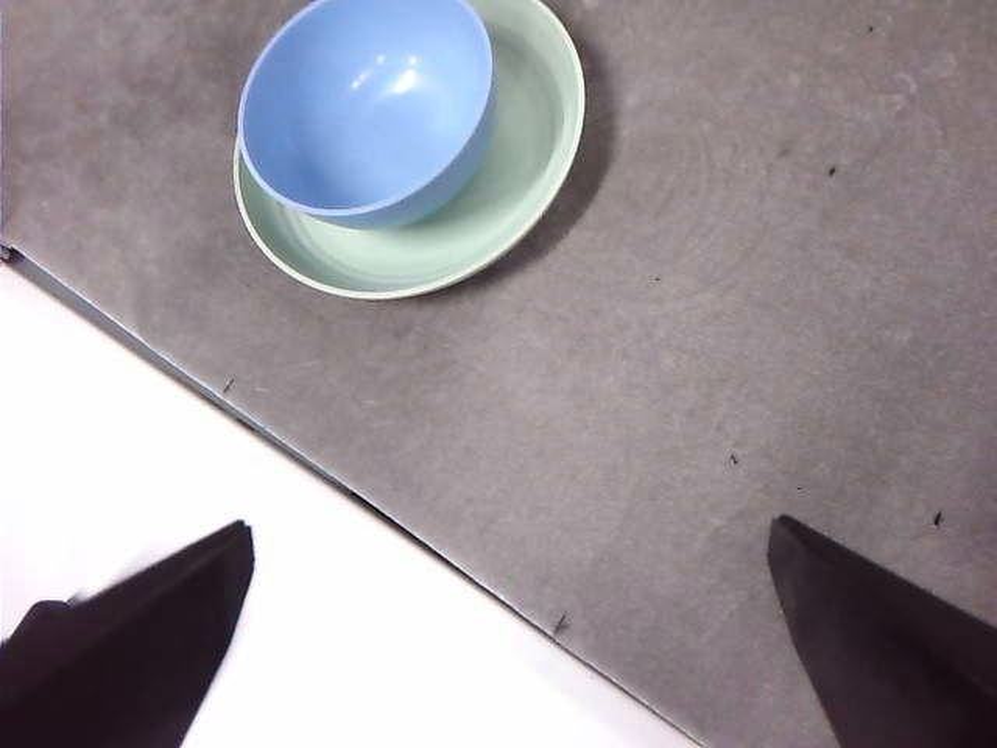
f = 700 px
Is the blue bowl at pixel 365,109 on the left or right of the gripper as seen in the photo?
left

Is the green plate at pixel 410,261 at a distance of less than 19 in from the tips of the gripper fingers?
Yes

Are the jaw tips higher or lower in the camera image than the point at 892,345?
Lower

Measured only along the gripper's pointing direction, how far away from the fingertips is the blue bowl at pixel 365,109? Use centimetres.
32.2

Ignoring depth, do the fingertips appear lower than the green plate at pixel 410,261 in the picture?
Yes

